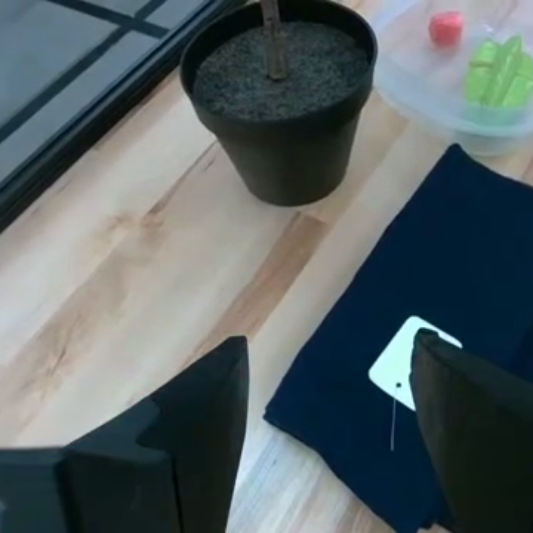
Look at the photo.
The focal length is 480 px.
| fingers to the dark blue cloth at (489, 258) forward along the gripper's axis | 0.189 metres |
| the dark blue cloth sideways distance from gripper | 0.120 metres right |
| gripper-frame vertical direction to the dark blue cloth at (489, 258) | down |
